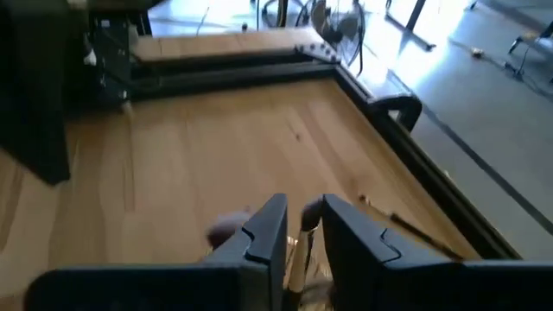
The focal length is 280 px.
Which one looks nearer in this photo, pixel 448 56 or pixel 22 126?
pixel 22 126

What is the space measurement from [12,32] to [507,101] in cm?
274.9

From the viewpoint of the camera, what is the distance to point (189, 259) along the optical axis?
0.241 metres

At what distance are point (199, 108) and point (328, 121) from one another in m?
0.177

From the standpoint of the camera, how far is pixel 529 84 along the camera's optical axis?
7.691ft

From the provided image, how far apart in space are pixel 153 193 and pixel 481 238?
328 millimetres

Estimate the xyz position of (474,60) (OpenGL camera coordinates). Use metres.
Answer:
(1.775, 0.874, -2.542)

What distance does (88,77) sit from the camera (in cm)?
33.4

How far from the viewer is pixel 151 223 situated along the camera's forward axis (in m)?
0.260

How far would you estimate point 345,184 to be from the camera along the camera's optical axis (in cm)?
31.6

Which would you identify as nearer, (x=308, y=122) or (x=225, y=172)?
(x=225, y=172)

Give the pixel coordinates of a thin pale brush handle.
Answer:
(300,250)

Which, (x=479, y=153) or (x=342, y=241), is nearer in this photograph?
(x=342, y=241)

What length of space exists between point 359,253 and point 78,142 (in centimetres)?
35.2

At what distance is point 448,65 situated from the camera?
244.2cm

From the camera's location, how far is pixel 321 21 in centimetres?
175.4

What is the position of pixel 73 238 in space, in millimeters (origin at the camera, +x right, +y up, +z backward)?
(-180, -71, -242)

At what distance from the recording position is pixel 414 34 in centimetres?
278.1
